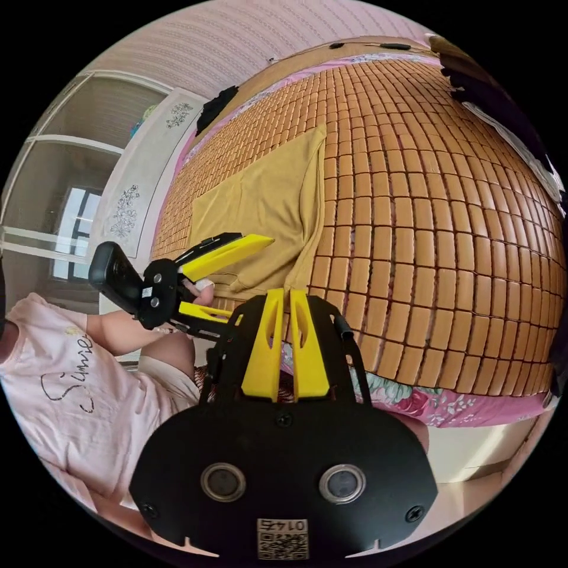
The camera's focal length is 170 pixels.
**Tell me the distance between the camera and the spot at (205, 247).**
The spot at (205, 247) has a depth from the camera of 0.173m.

**Work out how far the spot at (177, 189) is from the camera's viewpoint.**
The photo places the spot at (177, 189) at a depth of 0.704m.

**How far is it from the spot at (177, 189) over to the spot at (318, 271)?**
The distance separating the spot at (177, 189) and the spot at (318, 271) is roughly 0.986m.

**How far off is the spot at (168, 278) from whoever took this picture?**
The z-distance from the camera to the spot at (168, 278) is 0.155m.

**From where this photo was taken, how far away is the spot at (368, 180)?**
In this image, the depth of the spot at (368, 180) is roughly 0.156m.

**Would you say the spot at (318, 271) or the spot at (278, 173) is farther from the camera?**
Checking the spot at (318, 271) against the spot at (278, 173), the farther from the camera turns out to be the spot at (278, 173).

**Next, the distance between the spot at (278, 173) and the spot at (205, 247).**
Taking depth into account, the spot at (278, 173) and the spot at (205, 247) are 0.170m apart.

